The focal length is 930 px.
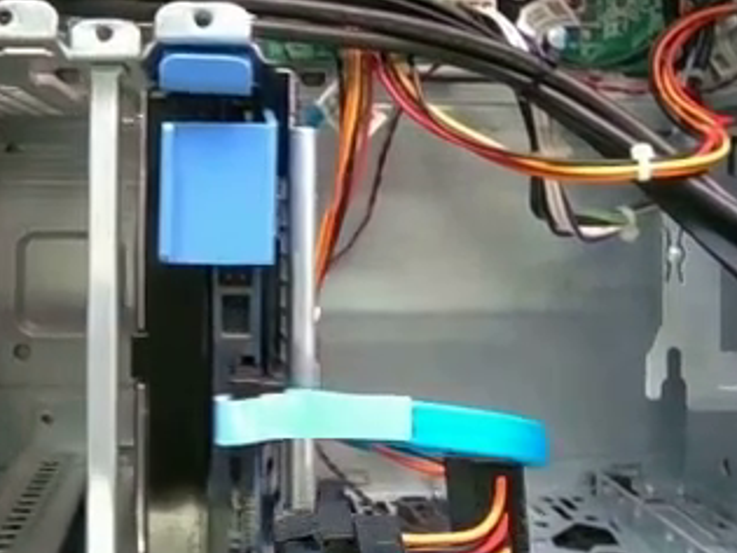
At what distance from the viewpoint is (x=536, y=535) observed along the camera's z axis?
30.4 centimetres

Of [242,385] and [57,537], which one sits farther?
[57,537]

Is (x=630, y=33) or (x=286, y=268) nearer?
(x=286, y=268)

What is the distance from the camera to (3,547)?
0.224m

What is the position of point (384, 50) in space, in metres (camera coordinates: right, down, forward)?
(0.004, -0.062, 0.250)

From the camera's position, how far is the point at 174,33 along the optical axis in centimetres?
16.4

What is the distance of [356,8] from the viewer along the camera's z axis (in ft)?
0.799

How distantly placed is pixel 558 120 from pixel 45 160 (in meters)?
0.171

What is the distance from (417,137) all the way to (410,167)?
11mm

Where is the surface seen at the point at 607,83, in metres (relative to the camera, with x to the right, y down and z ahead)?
(0.083, -0.068, 0.327)

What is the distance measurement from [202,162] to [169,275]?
2.2cm

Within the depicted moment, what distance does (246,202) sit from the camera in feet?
0.556

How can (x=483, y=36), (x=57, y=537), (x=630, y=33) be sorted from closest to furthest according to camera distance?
(x=57, y=537), (x=483, y=36), (x=630, y=33)

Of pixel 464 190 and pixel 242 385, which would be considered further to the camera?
pixel 464 190

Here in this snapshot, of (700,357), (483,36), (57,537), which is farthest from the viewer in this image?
(700,357)

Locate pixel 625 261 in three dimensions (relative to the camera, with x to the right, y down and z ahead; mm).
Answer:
(94, -6, 352)

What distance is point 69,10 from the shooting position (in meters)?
0.245

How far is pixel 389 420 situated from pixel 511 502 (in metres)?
0.035

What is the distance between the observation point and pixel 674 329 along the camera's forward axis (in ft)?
0.958

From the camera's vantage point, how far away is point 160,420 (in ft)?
0.575

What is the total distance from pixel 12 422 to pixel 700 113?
0.244 meters

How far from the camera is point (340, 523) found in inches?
6.16

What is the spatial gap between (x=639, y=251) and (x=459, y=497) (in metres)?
0.184
